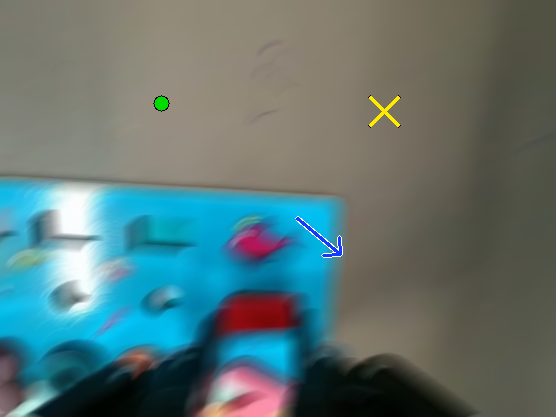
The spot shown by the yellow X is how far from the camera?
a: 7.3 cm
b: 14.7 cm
b: 14.7 cm
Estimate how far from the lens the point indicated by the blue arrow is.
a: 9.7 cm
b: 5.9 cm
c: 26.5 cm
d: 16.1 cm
d: 16.1 cm
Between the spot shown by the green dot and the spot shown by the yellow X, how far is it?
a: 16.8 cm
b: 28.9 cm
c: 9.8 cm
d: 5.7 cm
c: 9.8 cm
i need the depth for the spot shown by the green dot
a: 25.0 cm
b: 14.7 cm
b: 14.7 cm
